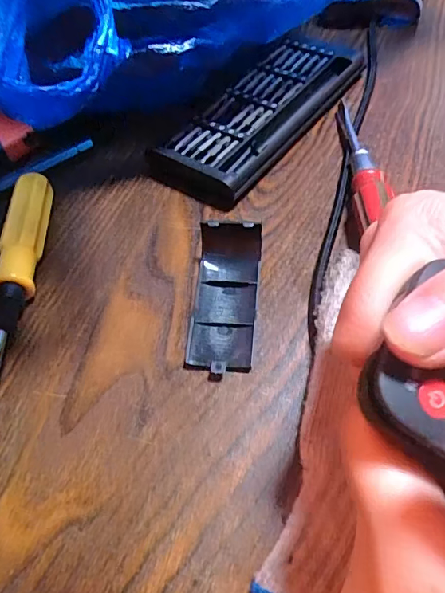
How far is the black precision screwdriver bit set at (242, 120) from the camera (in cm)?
29.8
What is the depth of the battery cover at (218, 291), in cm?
21.7
